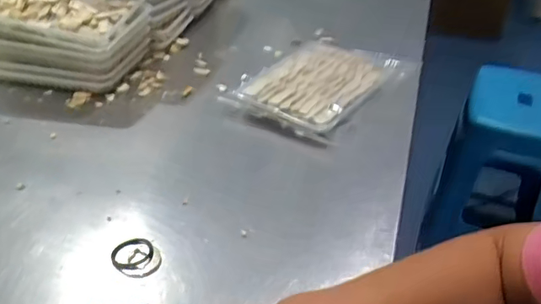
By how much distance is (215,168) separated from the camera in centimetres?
62.2

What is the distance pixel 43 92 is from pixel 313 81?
0.423 metres

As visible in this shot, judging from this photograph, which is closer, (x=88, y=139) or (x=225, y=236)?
(x=225, y=236)

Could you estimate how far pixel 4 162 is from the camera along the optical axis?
646 mm

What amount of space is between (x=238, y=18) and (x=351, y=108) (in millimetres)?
681

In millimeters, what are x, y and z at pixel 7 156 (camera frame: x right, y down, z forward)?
(-335, 5, 655)

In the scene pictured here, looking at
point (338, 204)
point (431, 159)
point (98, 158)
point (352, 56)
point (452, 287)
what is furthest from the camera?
point (431, 159)

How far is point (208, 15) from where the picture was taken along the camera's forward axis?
125.0cm

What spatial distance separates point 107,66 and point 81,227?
0.974 feet

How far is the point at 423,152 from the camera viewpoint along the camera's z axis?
147.7 cm

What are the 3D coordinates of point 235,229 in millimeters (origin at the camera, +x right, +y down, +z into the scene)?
(-37, 82, 542)

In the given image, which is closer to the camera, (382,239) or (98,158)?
(382,239)

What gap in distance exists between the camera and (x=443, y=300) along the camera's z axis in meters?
0.330

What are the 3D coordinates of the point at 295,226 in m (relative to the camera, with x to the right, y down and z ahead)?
(0.027, 0.081, 0.562)

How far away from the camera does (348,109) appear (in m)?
0.719

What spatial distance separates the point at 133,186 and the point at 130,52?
31.7cm

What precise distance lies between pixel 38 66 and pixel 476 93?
1.099 metres

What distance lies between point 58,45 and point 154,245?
0.379m

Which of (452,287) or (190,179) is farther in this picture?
(190,179)

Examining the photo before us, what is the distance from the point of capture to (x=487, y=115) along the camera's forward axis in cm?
136.9

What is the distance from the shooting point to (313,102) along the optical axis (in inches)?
28.32

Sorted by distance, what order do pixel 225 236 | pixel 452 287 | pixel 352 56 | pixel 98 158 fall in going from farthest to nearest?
1. pixel 352 56
2. pixel 98 158
3. pixel 225 236
4. pixel 452 287

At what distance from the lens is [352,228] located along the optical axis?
1.878ft
